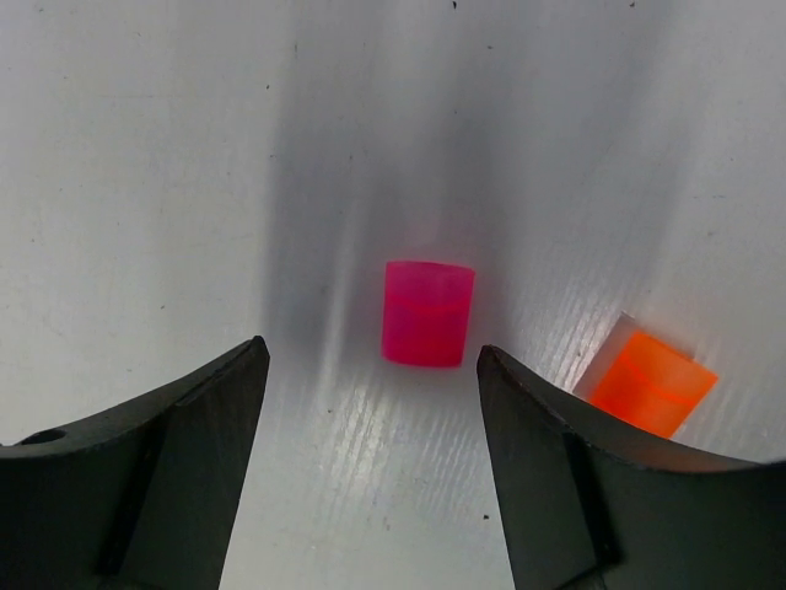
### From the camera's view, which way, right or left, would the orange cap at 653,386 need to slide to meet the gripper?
left

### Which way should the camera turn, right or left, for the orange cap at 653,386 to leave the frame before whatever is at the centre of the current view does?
left

